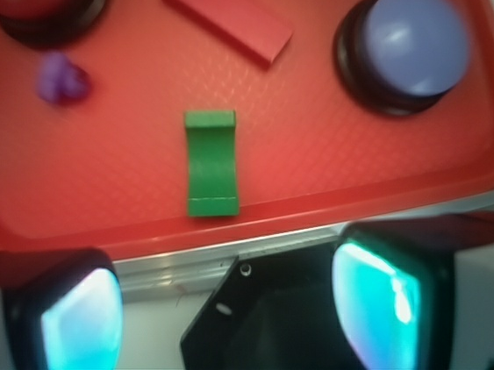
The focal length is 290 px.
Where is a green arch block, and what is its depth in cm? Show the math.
Position in the image: (211, 164)
Endpoints: (209, 111), (214, 216)
Span in the image = sqrt((214 - 209)**2 + (216 - 111)**2) = 105 px
Physical span ~ 6.2 cm
Distance = focal length * physical span / span in the image = 290 * 6.2 / 105 = 17.1 cm
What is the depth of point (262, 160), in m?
0.20
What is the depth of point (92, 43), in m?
0.20
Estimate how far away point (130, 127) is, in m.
0.20
